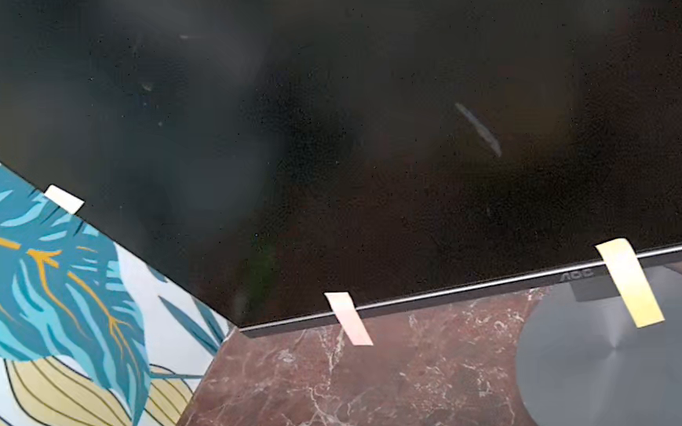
Q: Which is closer to the camera if you compare the surface at x=244, y=10 and the surface at x=180, y=248?
A: The surface at x=244, y=10
Q: Would the surface at x=439, y=203 be farther from the viewpoint than the surface at x=481, y=79? Write 1 for yes and 0 for no.
A: 1
Q: I'm trying to figure out if the surface at x=423, y=239 or the surface at x=145, y=412 is closer to the camera. Which?
A: The surface at x=423, y=239
Q: Give the depth of the surface at x=626, y=254 relative to the camera.
A: Approximately 31.6 cm
